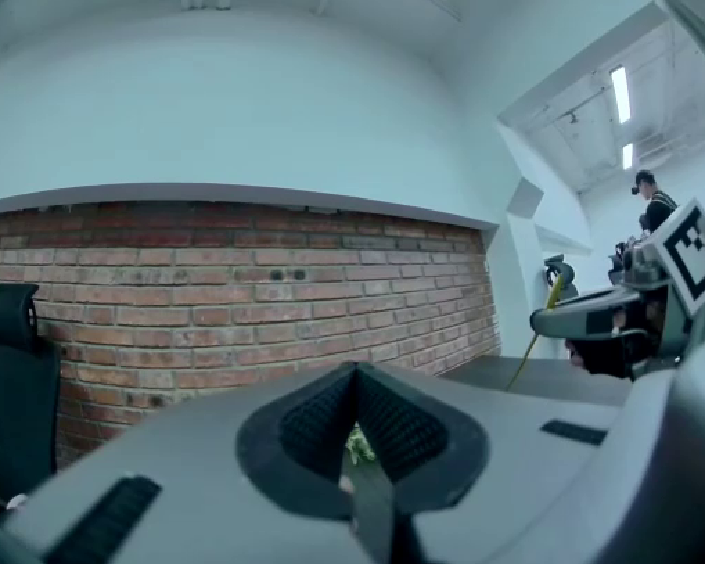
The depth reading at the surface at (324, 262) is 68.8 cm.
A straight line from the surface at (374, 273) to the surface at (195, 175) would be 64.2 cm long.
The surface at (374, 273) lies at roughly 75.9 cm from the camera.
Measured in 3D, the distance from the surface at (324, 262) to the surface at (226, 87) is 73.0 cm.
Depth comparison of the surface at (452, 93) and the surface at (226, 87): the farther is the surface at (452, 93).
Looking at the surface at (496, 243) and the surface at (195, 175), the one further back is the surface at (496, 243).
